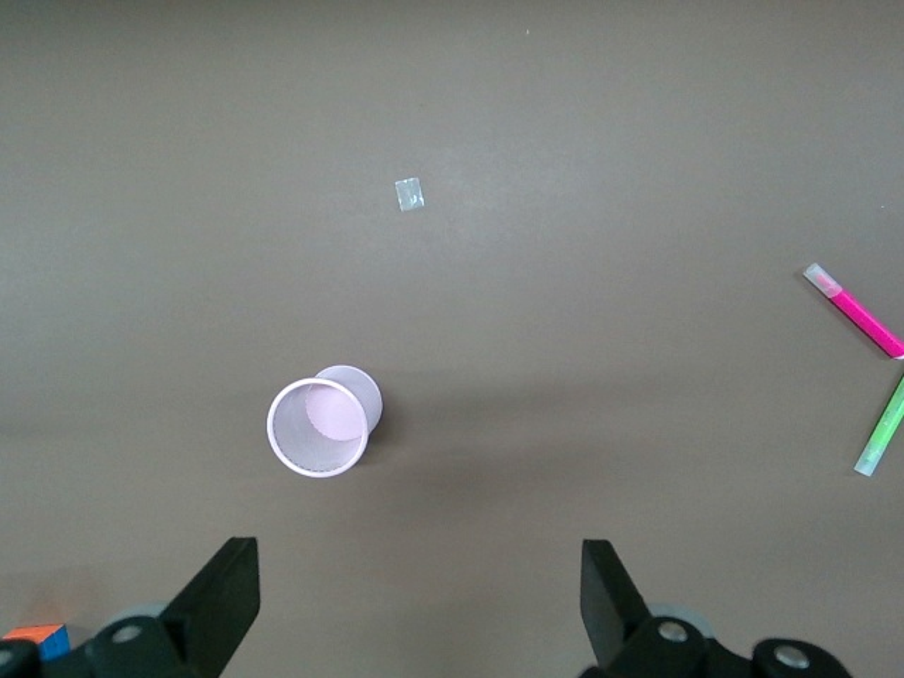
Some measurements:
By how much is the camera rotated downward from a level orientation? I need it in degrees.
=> 81 degrees.
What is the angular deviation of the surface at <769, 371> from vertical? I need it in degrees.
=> 90 degrees.
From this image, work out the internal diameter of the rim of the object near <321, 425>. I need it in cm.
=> 7.9 centimeters.
